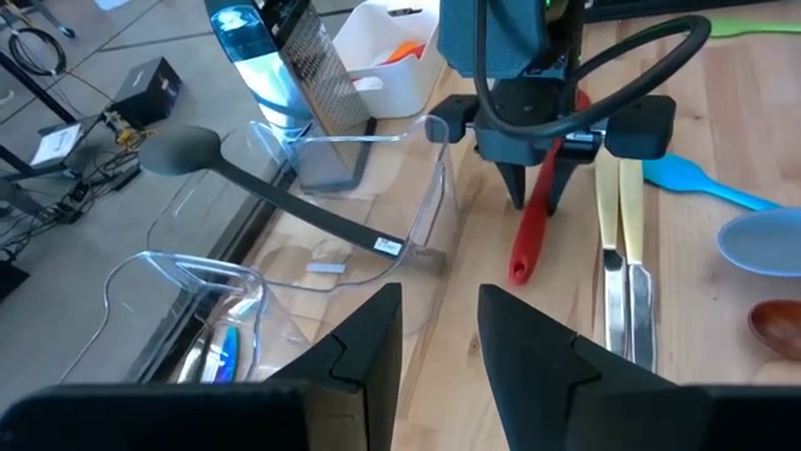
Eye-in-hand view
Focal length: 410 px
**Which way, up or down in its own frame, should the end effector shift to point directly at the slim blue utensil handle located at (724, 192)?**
down

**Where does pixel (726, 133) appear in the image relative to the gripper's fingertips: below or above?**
Above

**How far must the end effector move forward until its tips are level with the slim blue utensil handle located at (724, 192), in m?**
0.226

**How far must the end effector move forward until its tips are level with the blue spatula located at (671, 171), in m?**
0.259

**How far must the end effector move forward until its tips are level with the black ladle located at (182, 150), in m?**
0.315

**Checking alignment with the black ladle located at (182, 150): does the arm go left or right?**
left

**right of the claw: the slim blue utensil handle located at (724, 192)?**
Yes

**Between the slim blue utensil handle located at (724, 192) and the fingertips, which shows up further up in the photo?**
The slim blue utensil handle located at (724, 192)

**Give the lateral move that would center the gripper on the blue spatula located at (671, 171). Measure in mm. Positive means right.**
227

